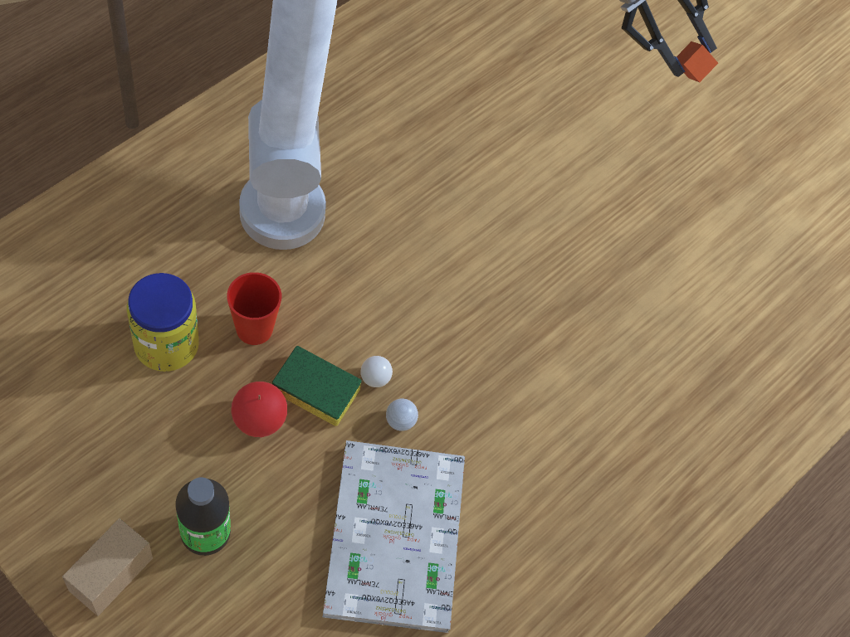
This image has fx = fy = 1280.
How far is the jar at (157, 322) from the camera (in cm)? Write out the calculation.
Real span ~ 8.3 cm
Endpoints: (130, 325), (196, 318)
Span in the image = sqrt((196 - 130)**2 + (325 - 318)**2) = 66 px
Depth = focal length * real span / span in the image = 1280 * 8.3 / 66 = 161.0 cm
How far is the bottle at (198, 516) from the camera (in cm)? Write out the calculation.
Real span ~ 6.0 cm
Endpoints: (178, 518), (229, 514)
Span in the image = sqrt((229 - 178)**2 + (518 - 514)**2) = 51 px
Depth = focal length * real span / span in the image = 1280 * 6.0 / 51 = 150.6 cm
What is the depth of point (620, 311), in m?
1.83
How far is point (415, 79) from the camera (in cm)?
198.8
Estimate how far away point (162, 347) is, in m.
1.64
